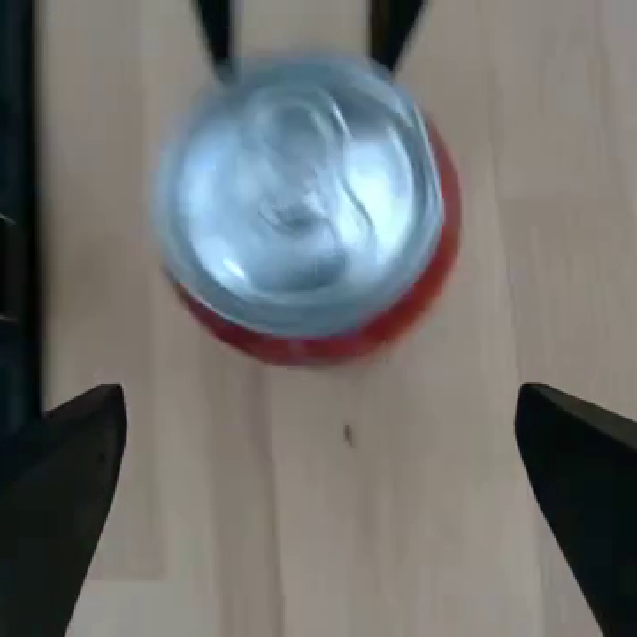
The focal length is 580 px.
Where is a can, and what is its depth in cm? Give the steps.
Position in the image: (305, 209)
Endpoints: (306, 57), (306, 363)
Size in pixels = 363 - 57 = 306 px
True size ≈ 6.0 cm
Depth = focal length · true size / size in pixels = 580 · 6.0 / 306 = 11.4 cm
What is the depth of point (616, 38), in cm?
21.9
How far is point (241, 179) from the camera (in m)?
0.108
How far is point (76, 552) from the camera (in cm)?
8.6
